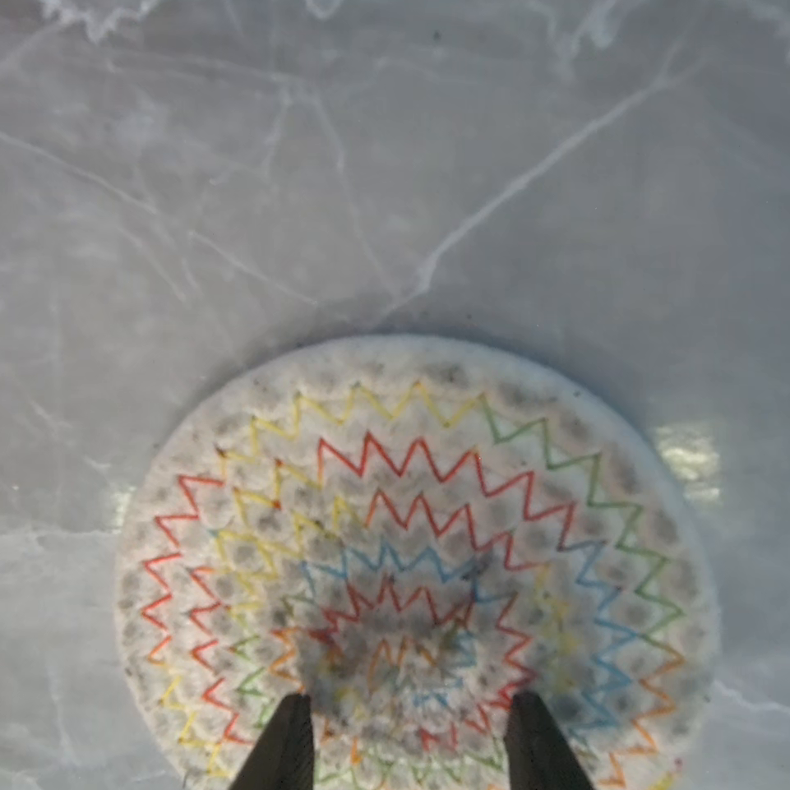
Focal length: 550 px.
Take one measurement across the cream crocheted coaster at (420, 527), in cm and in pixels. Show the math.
Physical size ≈ 10.5 cm
Edge pixels: (135, 698), (689, 524)
Size in pixels = √((689 − 135)² + (698 − 524)²) = 581 px
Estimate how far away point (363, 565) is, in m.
0.093
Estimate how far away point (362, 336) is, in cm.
8.7
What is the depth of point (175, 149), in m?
0.085
